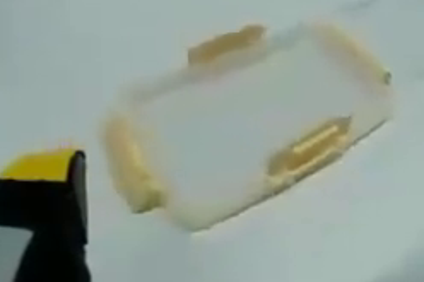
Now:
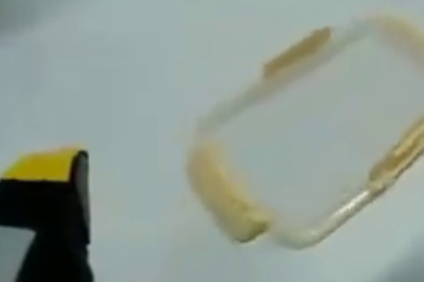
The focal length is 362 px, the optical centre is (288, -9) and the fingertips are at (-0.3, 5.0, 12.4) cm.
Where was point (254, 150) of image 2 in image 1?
[168, 129]
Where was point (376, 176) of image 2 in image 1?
[275, 171]
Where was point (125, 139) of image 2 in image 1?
[53, 105]
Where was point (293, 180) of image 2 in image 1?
[198, 162]
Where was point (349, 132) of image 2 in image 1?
[263, 127]
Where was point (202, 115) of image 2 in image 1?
[124, 86]
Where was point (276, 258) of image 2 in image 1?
[168, 236]
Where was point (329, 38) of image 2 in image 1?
[262, 36]
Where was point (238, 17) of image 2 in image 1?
[186, 8]
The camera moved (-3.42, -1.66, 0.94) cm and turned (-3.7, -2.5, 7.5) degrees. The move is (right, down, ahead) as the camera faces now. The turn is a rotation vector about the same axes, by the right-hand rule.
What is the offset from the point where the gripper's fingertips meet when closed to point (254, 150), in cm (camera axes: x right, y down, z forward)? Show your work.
In image 1: (168, 129)
Lens distortion: too large to triangulate
Estimated depth: about 21.0 cm
Right of the camera: about -2.1 cm
Down from the camera: about 10.0 cm
From the fingertips = (right, down, depth) - fingertips = (-2.1, 10.0, 21.0) - (-0.3, 5.0, 12.4) = (-1.8, 5.0, 8.6) cm
Between the fingers? no
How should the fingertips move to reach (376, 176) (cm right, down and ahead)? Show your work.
In image 1: (275, 171)
Lens distortion: too large to triangulate
Estimated depth: about 17.7 cm
Right of the camera: about 4.9 cm
Down from the camera: about 10.3 cm
From the fingertips = (right, down, depth) - fingertips = (4.9, 10.3, 17.7) - (-0.3, 5.0, 12.4) = (5.2, 5.3, 5.3) cm
Between the fingers? no
